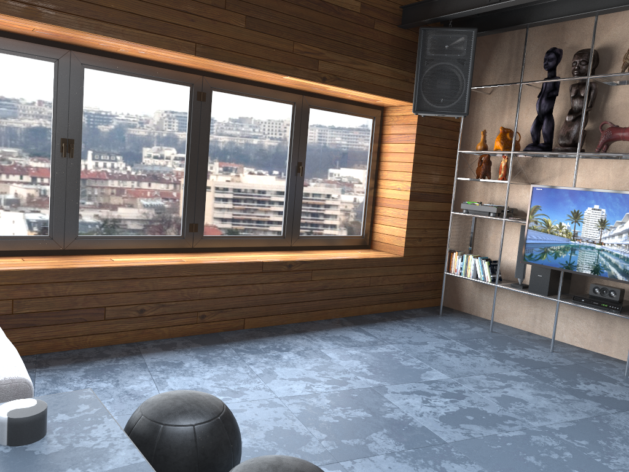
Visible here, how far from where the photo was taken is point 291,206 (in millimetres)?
4880

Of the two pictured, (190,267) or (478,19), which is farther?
(478,19)

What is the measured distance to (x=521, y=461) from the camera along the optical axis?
2.51 m

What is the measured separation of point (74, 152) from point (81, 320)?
1.15 metres

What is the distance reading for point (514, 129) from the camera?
4.57 metres

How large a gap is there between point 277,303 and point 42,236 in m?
1.77

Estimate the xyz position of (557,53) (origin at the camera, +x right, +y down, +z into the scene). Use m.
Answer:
(1.99, -1.49, 4.46)

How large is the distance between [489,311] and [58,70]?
13.6 feet

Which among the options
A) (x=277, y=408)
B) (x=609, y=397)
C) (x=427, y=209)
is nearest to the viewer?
(x=277, y=408)

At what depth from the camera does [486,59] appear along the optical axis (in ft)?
17.2

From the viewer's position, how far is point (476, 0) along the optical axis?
4152mm

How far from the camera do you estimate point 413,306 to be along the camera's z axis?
5.38 meters

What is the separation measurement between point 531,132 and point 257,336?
2826 millimetres

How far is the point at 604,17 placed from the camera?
4.35 m

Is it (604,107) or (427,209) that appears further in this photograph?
(427,209)

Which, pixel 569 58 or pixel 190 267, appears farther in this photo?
pixel 569 58

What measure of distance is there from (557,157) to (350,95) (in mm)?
1855

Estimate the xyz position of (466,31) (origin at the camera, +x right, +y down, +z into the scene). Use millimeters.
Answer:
(1218, -1628, 4366)

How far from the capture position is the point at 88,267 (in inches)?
136

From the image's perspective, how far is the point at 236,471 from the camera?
56.2 inches

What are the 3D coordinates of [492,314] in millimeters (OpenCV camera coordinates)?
(1551, 691, 4736)

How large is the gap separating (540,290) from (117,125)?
3499 mm

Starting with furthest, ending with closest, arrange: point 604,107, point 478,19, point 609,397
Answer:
point 478,19
point 604,107
point 609,397
